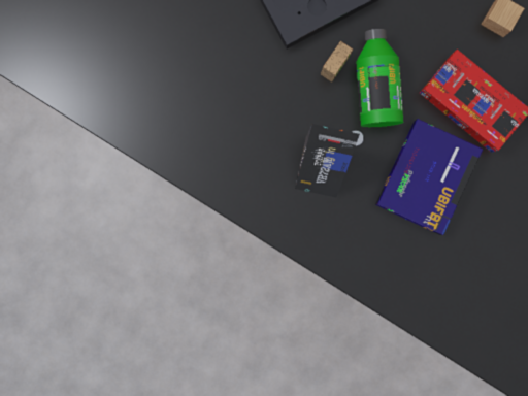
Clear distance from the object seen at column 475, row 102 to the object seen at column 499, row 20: 6 centimeters
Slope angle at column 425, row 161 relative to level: 0 deg
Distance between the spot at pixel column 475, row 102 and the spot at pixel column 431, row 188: 14 centimeters
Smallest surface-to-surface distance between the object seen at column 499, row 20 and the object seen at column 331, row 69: 20 centimeters
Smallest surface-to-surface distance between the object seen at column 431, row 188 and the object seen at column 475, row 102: 1 centimeter
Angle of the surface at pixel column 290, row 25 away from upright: 90 deg
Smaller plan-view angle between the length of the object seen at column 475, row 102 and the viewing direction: 48 deg
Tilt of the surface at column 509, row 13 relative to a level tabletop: 0 deg
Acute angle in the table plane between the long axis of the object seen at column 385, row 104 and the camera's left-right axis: 86 deg
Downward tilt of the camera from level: 88 deg
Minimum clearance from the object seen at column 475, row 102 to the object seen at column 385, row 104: 3 centimeters
